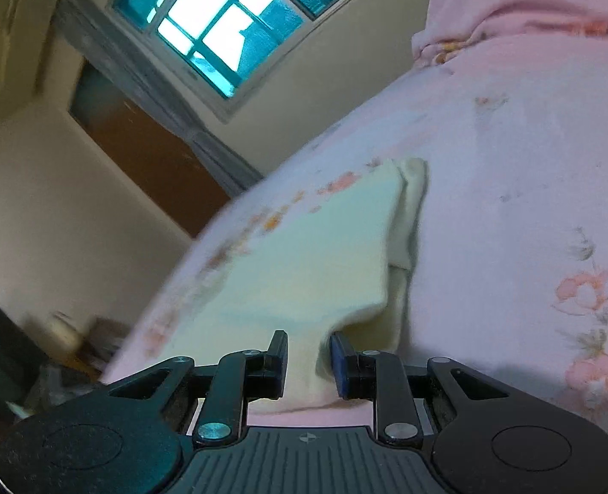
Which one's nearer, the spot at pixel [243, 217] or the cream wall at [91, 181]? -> The spot at pixel [243, 217].
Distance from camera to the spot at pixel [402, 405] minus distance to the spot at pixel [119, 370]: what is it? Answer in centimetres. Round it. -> -73 cm.
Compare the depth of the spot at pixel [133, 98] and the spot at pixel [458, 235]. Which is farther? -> The spot at pixel [133, 98].
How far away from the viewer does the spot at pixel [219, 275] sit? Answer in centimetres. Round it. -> 63 cm.
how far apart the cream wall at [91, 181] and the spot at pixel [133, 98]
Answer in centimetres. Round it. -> 100 cm.
